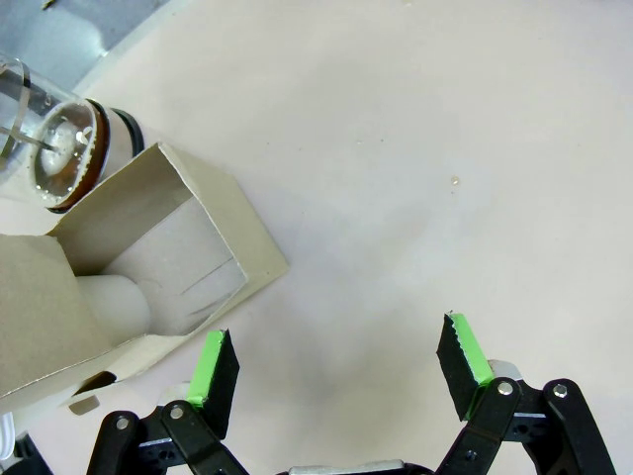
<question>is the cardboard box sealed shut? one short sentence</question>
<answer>No, the box is open.</answer>
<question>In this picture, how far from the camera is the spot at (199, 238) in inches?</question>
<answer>10.0in</answer>
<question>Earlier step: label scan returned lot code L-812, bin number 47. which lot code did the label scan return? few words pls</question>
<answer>Lot code L-812</answer>
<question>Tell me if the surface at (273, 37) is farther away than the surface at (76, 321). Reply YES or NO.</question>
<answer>YES</answer>
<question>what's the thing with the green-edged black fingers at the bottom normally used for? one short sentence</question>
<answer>It's used for grasping and picking up objects.</answer>
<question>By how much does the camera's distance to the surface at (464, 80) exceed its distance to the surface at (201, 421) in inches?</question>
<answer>5.7in</answer>
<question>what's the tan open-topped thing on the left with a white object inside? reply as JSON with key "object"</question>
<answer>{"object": "cardboard box"}</answer>
